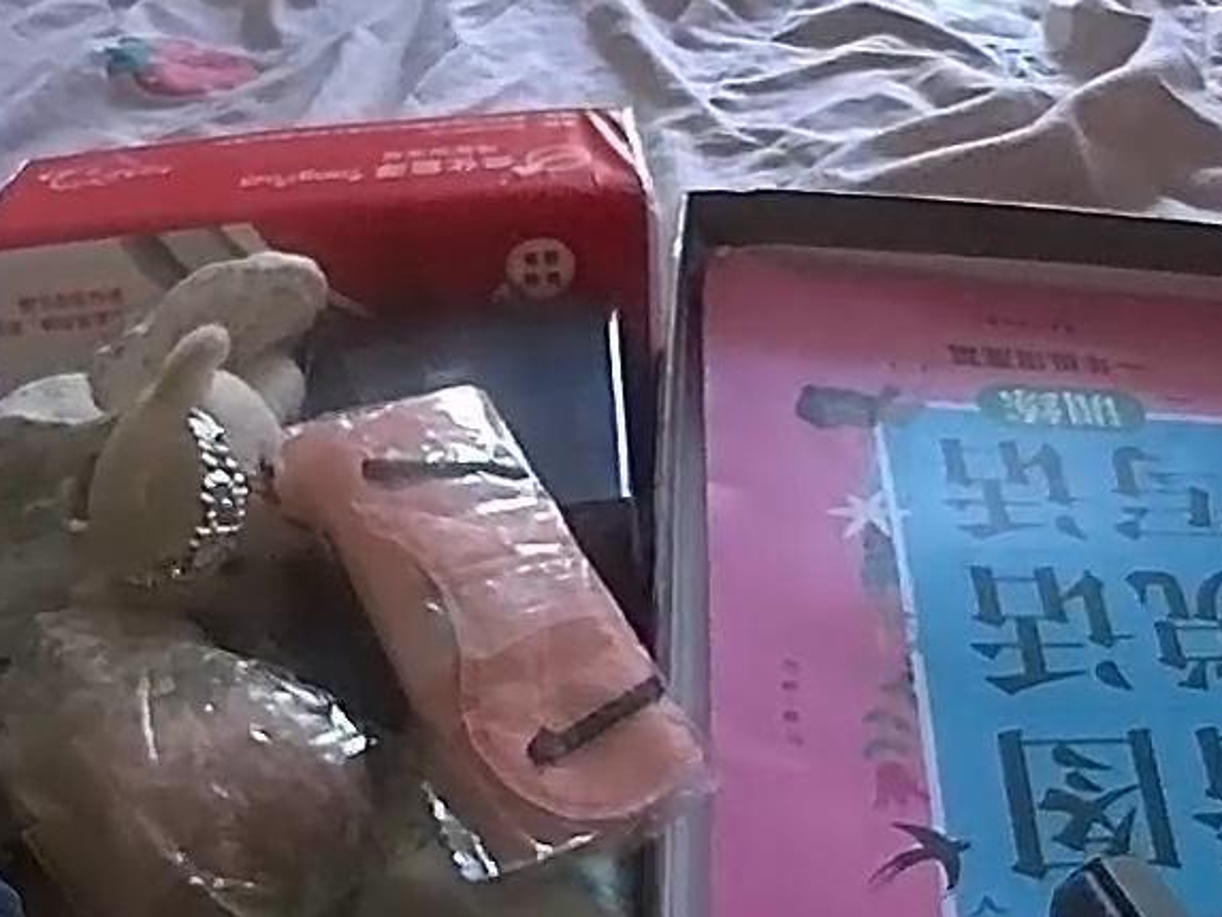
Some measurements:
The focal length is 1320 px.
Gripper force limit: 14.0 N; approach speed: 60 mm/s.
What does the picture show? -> A plush toy, a plastic-wrapped pouch and a red box sit beside an open box holding a book with Chinese writing, all on a rumpled printed sheet.
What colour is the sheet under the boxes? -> Mostly white
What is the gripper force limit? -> The gripper force limit is 14.0 N.
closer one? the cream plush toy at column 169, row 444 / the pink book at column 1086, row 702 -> The cream plush toy is closer.
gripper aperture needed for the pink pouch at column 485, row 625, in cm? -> 4.1 cm or so.
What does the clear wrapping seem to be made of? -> Thin plastic
